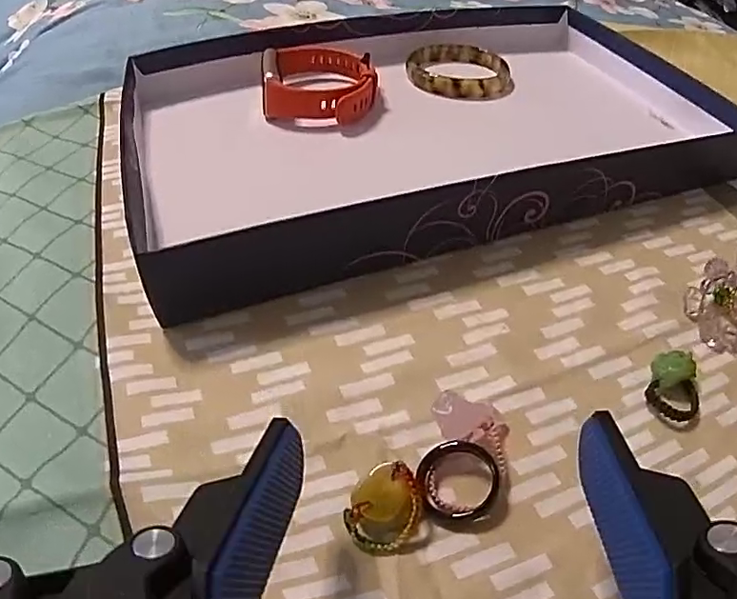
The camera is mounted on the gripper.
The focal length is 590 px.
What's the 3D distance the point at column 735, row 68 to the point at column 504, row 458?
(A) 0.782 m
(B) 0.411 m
B
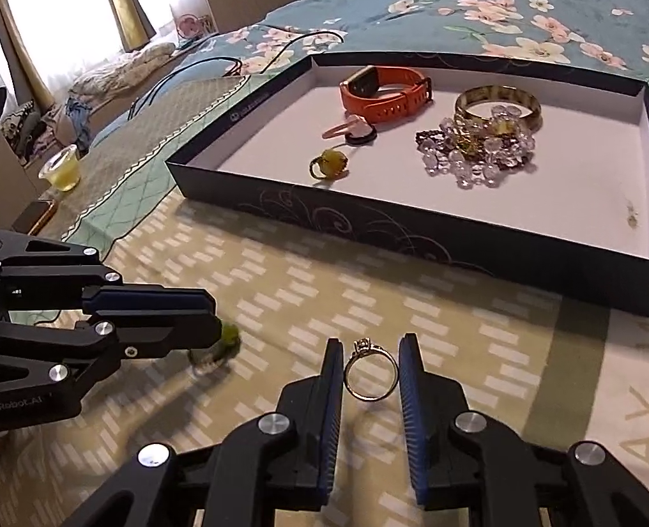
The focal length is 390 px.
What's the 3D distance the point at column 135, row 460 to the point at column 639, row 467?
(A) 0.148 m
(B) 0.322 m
A
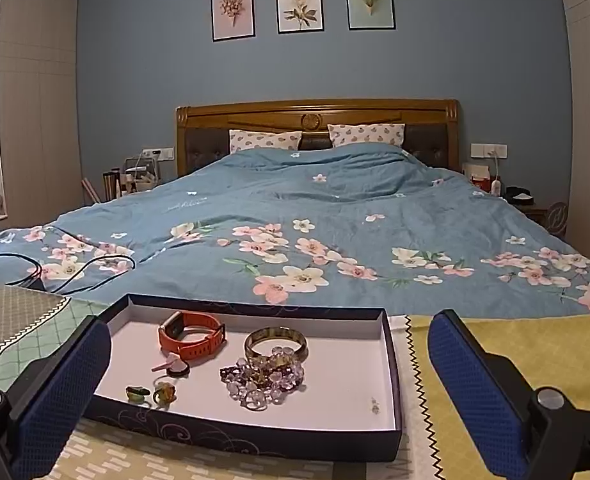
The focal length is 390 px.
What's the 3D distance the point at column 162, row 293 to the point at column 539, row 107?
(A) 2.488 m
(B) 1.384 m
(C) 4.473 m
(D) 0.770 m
A
